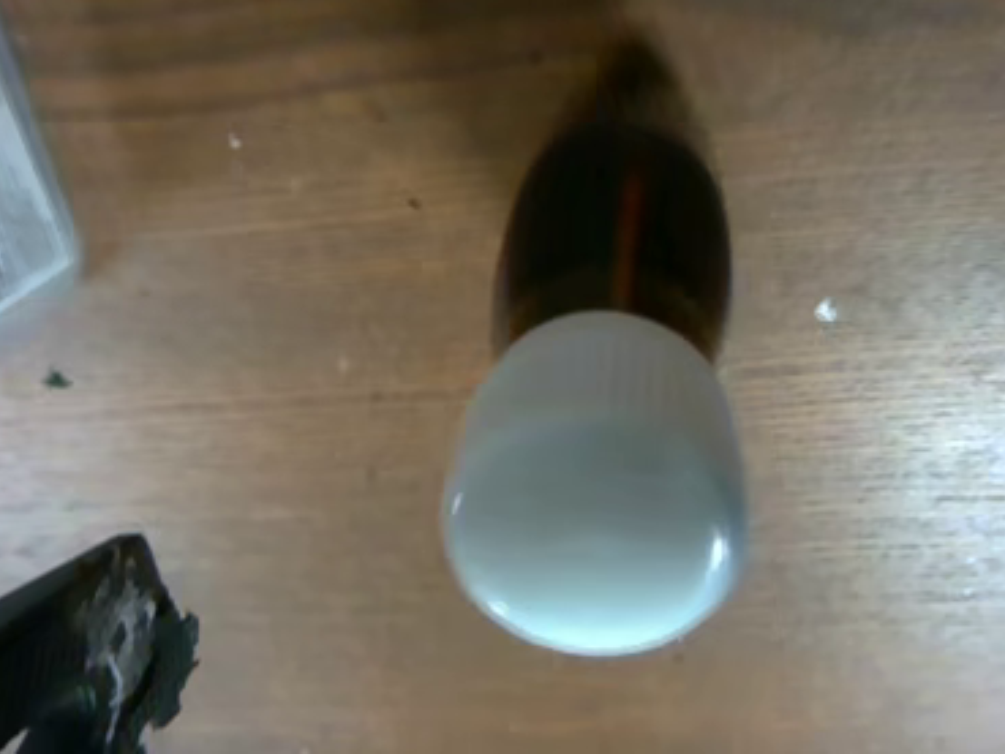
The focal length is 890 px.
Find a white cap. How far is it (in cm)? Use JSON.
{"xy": [592, 491], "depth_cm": 8.2}
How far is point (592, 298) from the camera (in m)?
0.101
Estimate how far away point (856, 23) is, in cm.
17.1
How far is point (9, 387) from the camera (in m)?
0.215
